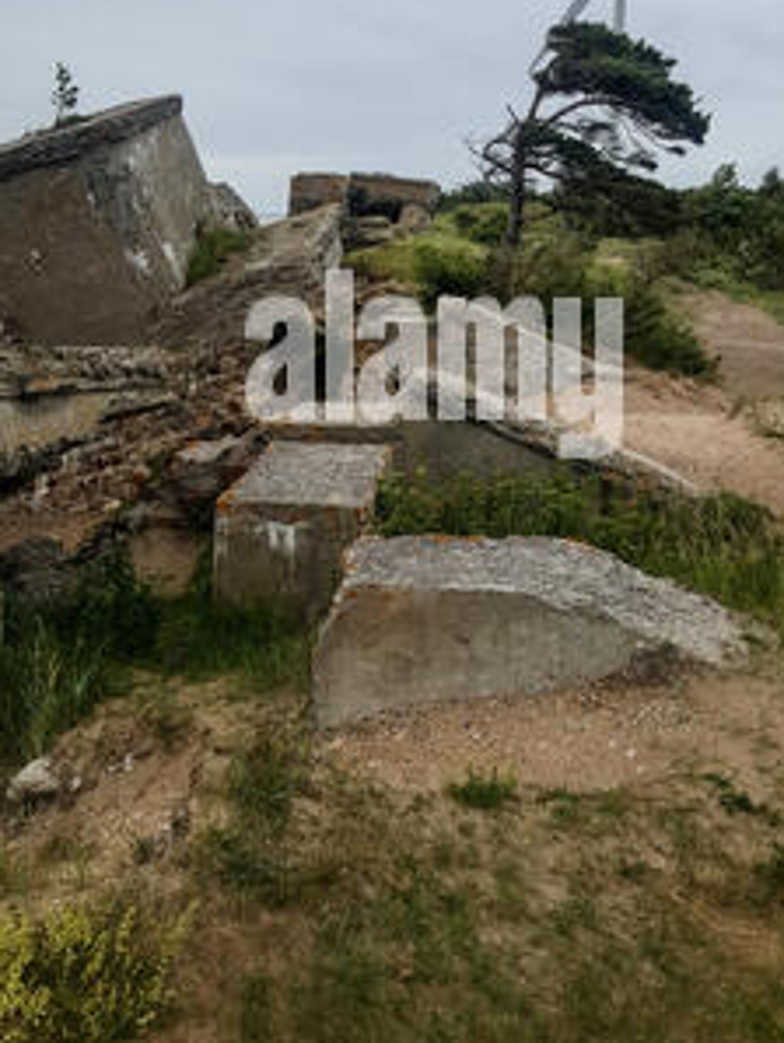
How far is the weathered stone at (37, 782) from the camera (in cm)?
400.4
